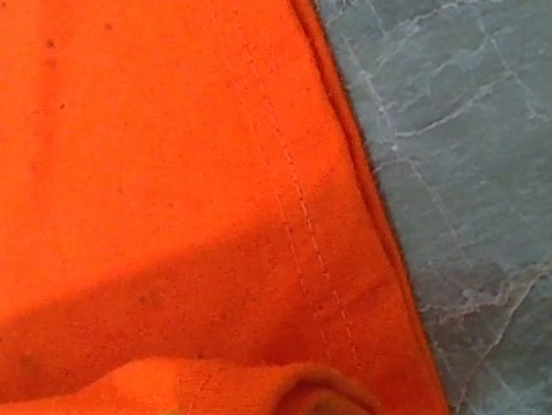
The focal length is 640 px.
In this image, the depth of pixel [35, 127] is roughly 0.170 meters.
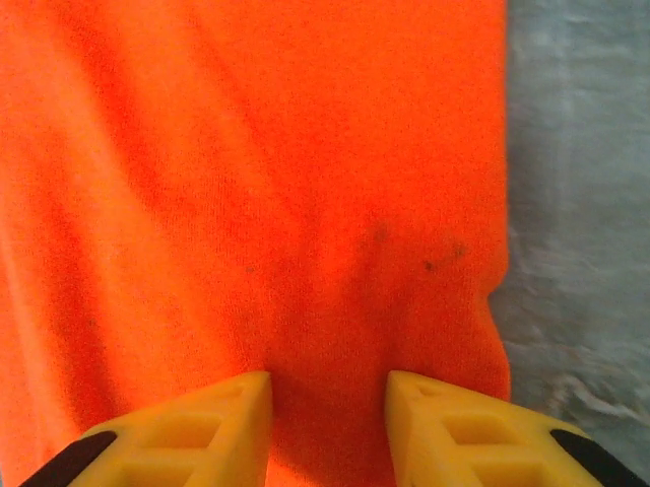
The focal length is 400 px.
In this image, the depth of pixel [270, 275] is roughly 0.090 meters.
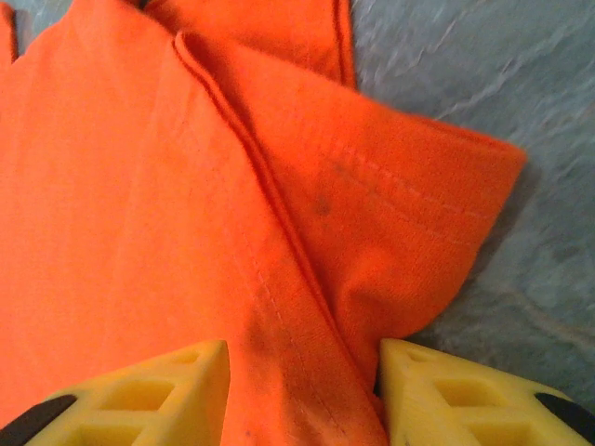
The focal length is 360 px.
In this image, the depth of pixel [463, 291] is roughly 0.085 meters.
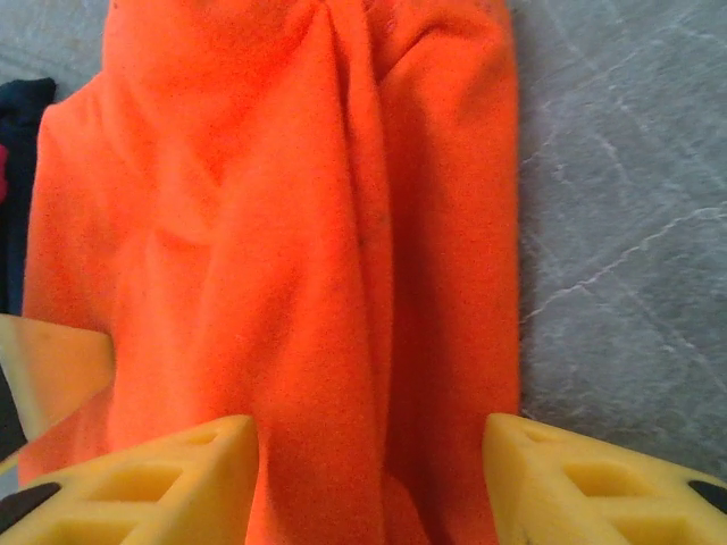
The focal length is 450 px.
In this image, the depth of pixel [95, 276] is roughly 0.166 meters.
